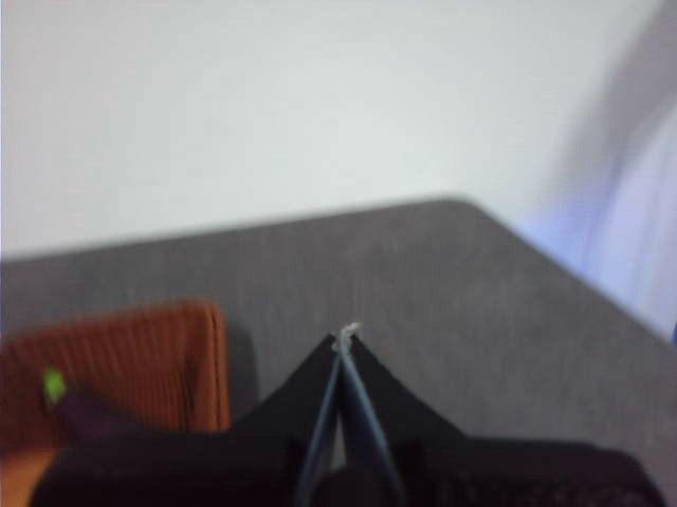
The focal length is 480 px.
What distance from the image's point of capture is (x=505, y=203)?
864mm

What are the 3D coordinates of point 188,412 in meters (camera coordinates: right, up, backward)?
(-0.137, -0.139, -0.414)

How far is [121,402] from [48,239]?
1.320ft

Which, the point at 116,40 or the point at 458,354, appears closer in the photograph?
the point at 458,354

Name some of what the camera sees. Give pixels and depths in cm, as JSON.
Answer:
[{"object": "basket", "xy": [139, 360], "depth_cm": 45.9}, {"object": "dark-purple eggplant", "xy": [90, 417], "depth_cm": 35.3}]

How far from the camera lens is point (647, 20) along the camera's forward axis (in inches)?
29.89

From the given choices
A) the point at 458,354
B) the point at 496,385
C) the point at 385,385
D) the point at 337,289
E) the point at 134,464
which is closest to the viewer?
the point at 134,464

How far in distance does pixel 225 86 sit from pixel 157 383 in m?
0.415

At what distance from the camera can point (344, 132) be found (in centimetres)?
73.5

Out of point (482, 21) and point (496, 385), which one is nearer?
point (496, 385)

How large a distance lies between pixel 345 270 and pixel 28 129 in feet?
1.507

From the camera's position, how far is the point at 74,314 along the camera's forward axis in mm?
558

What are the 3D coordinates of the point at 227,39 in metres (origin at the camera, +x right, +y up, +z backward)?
(-0.158, 0.283, -0.637)

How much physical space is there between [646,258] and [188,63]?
3.167 feet

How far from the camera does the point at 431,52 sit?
0.706 m

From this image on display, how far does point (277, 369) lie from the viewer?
46.5 centimetres

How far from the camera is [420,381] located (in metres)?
0.443

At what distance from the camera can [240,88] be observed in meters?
0.669
